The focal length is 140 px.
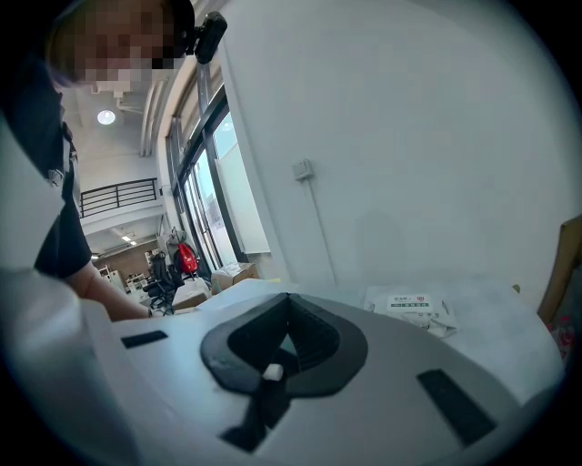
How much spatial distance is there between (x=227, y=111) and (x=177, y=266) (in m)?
2.811

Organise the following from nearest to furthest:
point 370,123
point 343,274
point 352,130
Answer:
1. point 370,123
2. point 352,130
3. point 343,274

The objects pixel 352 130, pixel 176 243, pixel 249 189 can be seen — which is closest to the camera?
pixel 352 130

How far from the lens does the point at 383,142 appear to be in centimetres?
40.1

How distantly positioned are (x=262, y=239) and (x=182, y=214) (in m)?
2.776

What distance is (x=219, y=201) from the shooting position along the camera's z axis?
1.605 m

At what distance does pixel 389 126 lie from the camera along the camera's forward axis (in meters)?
0.365

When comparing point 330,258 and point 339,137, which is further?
point 330,258

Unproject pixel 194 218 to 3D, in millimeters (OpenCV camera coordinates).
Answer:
(-1970, -204, 2471)

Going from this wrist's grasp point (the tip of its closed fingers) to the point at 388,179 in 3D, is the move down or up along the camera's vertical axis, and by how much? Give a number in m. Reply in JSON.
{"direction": "up", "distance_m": 0.235}

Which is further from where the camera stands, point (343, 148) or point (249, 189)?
point (249, 189)

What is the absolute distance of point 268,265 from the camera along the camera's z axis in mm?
1597

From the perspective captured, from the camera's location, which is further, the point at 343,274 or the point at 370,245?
the point at 343,274

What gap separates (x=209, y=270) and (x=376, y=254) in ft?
10.301

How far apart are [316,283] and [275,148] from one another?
0.790 metres

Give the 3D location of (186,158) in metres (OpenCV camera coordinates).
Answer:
(-1.809, -1.222, 1.910)

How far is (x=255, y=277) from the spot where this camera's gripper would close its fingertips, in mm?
1248

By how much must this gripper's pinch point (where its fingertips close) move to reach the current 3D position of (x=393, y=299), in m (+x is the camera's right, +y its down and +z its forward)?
(0.239, 0.108, 0.142)

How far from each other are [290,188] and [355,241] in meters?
0.406

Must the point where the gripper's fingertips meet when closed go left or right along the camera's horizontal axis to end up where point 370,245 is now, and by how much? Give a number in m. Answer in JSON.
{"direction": "right", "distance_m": 0.348}

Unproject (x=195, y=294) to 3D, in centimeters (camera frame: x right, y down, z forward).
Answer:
(-76.4, 52.4, 90.9)

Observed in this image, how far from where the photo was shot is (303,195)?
2.176ft

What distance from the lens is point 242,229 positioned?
5.256 feet

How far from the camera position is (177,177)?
234.6cm

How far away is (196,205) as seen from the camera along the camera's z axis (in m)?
2.155

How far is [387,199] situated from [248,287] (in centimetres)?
79.1

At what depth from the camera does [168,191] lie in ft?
9.393
